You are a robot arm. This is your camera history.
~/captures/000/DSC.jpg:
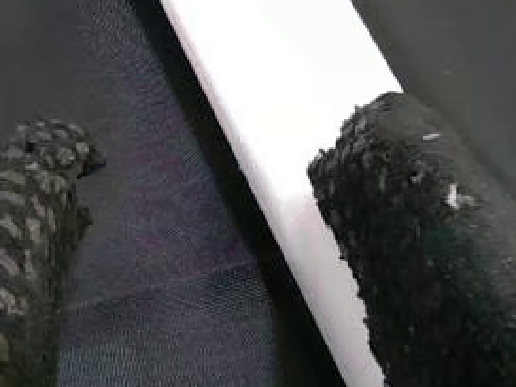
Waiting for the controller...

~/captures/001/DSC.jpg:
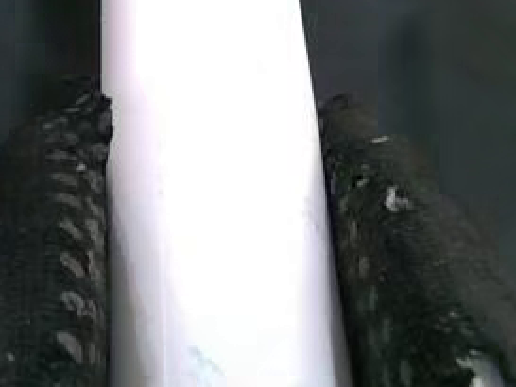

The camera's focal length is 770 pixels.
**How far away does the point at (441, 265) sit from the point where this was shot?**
67 mm

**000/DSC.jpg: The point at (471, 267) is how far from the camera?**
69 mm

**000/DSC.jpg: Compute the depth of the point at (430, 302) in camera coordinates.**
74 mm

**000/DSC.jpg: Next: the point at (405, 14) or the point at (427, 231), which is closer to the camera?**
The point at (427, 231)

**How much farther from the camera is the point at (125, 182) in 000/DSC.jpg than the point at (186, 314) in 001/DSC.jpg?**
59 mm

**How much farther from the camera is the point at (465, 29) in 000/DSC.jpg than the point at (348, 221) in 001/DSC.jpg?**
70 mm

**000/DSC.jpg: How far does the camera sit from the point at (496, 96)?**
147 mm

